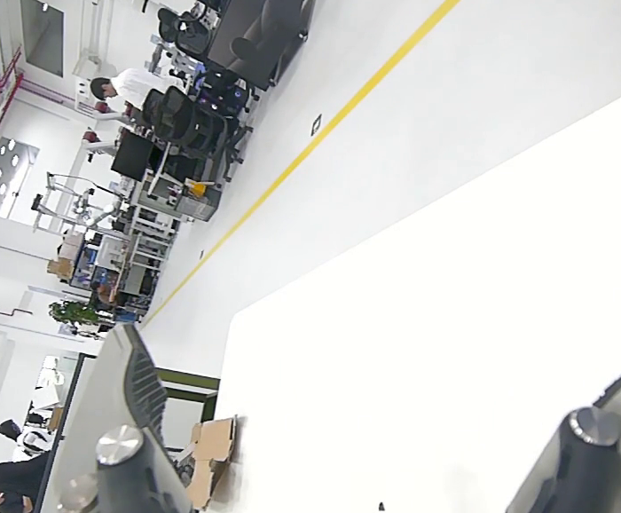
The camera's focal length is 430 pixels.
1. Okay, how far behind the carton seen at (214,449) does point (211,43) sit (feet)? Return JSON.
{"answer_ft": 7.6}
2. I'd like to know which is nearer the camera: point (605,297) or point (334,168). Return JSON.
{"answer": "point (605,297)"}
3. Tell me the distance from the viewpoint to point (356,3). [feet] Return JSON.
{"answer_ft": 8.3}
